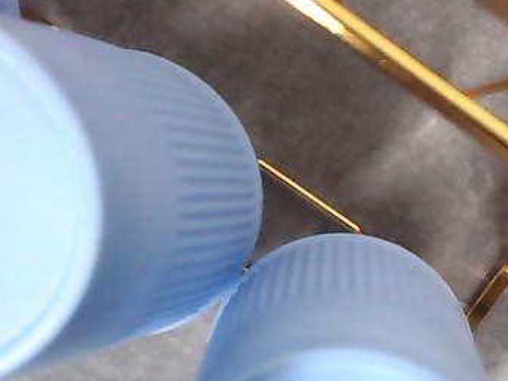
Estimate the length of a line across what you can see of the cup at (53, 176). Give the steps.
True span ≈ 5.0 cm
Opposite edges: (53, 30), (53, 360)
Span in pixels = 360 - 30 = 330 px
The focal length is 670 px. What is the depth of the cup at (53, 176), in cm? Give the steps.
Distance = focal length * true span / span in pixels = 670 * 5.0 / 330 = 10.2 cm
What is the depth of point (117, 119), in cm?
10.4
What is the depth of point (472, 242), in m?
0.239
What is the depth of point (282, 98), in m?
0.232
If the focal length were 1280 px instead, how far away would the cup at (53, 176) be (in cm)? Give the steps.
Distance = focal length * true span / span in pixels = 1280 * 5.0 / 330 = 19.4 cm
